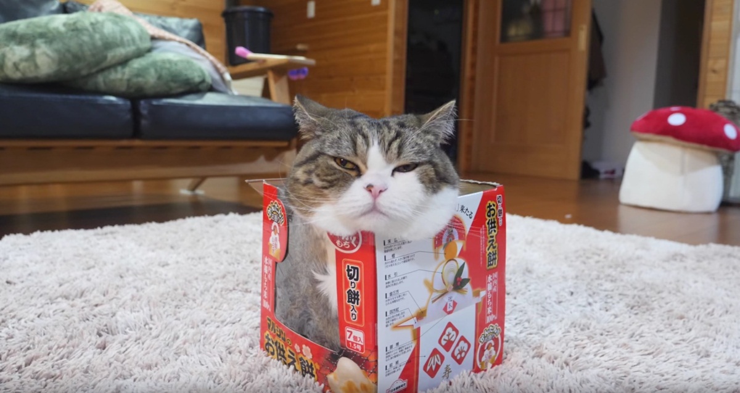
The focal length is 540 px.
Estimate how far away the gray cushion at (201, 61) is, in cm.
237.1
